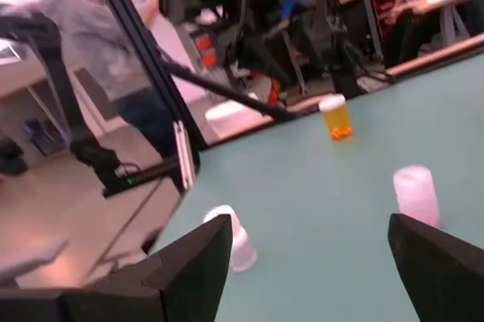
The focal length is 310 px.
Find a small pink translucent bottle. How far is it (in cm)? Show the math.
Pixel: (413, 179)
Opposite edges: (397, 202), (434, 194)
Size in pixels = √((434 − 397)² + (202 − 194)²) = 38 px
Real size ≈ 3.1 cm
Depth = focal length × real size ÷ size in pixels = 310 × 3.1 ÷ 38 = 25.3 cm
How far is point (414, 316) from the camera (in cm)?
22.3
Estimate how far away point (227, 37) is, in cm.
39.9
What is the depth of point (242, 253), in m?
0.33
